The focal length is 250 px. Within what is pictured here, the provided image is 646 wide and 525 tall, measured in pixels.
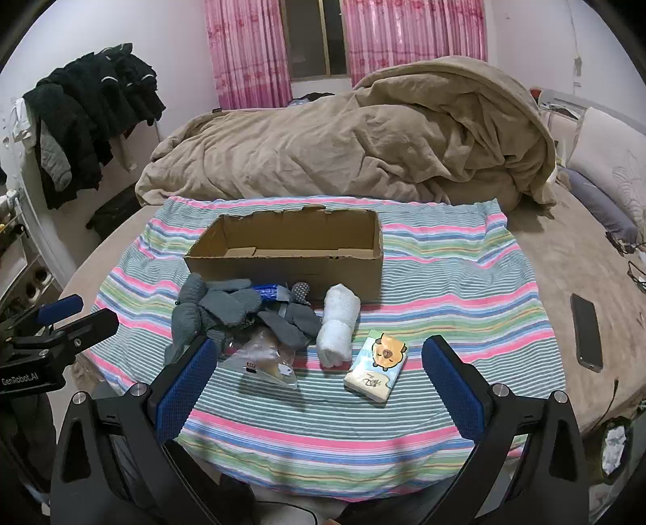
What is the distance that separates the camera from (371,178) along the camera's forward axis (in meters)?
0.47

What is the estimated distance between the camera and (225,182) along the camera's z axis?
59.0cm

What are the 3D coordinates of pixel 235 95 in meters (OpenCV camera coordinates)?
(-1.005, -2.022, 2.354)

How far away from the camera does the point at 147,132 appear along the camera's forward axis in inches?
57.22

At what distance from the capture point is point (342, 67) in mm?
2143

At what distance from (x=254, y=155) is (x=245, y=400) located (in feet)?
1.85

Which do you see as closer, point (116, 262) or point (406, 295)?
point (406, 295)

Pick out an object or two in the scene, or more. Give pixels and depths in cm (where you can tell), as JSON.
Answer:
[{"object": "blue packet", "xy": [267, 291], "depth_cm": 26.6}, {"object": "dark phone", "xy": [586, 331]}, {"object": "rumpled tan duvet", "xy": [363, 150], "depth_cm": 48.0}, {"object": "clear plastic bag", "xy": [267, 360]}, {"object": "rolled white towel", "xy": [339, 323], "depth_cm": 24.8}, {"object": "striped cloth", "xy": [444, 283], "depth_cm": 31.2}]

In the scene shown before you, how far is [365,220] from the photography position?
36.2 centimetres

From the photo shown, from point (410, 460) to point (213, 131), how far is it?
94.7cm

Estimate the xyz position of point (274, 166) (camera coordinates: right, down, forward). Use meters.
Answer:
(-0.104, -0.228, 0.545)

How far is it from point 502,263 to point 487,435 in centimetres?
39.9

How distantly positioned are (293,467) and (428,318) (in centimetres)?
22.9

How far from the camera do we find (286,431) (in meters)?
0.22

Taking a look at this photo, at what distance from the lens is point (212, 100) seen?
2362 millimetres

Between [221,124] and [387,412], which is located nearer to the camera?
[387,412]

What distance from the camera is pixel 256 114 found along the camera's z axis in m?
0.77

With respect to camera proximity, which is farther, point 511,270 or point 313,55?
point 313,55
